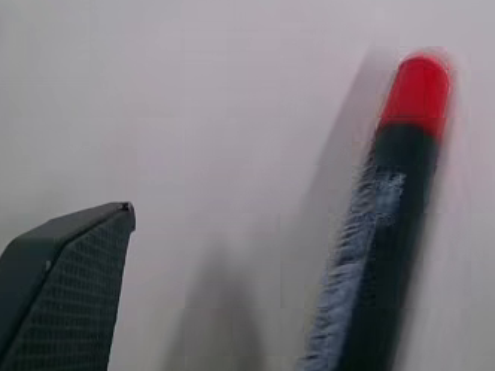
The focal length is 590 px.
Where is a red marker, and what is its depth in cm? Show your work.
Position in the image: (358, 280)
Endpoints: (322, 292), (405, 310)
Span in the image = sqrt((405 - 322)^2 + (310 - 292)^2) = 85 px
Actual span: about 1.6 cm
Depth = focal length * actual span / span in the image = 590 * 1.6 / 85 = 11.1 cm
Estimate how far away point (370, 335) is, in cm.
10.6
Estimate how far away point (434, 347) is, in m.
0.117
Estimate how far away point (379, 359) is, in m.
0.105
